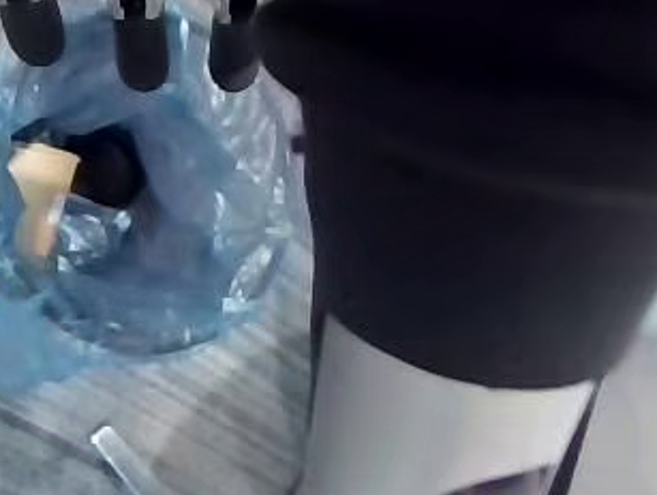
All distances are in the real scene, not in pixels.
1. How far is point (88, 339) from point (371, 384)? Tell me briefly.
That's roughly 32.1 cm.
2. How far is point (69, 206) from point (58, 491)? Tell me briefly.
That's roughly 28.6 cm.
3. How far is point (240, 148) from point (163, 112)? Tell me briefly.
That's roughly 7.1 cm.
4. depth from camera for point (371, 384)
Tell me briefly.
Maybe 9.2 cm.
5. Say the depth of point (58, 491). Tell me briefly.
Around 62.6 cm.
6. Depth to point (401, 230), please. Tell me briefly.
7.3 cm, roughly.
